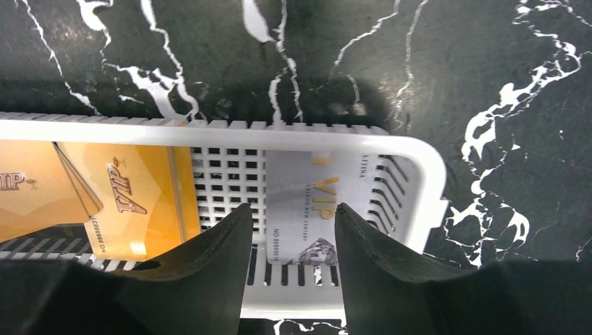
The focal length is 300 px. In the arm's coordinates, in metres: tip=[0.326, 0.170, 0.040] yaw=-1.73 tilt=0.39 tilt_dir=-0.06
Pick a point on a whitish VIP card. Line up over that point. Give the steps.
Whitish VIP card: at (315, 181)
Where the gripper would land: (293, 195)
Gap right in the image ≈ 0.011 m
Gap up in the image ≈ 0.009 m
Image right, in the arm's axes = (cos(yaw), sin(yaw)) = (cos(-1.73), sin(-1.73)) = (-0.159, -0.987)
Image up, in the arm's axes = (-sin(yaw), cos(yaw)) = (0.987, -0.159)
Move = gap right × image right + gap up × image up = 0.011 × (-0.159, -0.987) + 0.009 × (0.987, -0.159) = (0.007, -0.012) m
Goal = tip + move = (0.326, 0.170) + (0.007, -0.012) = (0.333, 0.158) m
Length of the move = √(0.007² + (-0.012)²) = 0.014 m
Lined up to begin with (within 0.02 m)? 0.014 < 0.02, so yes
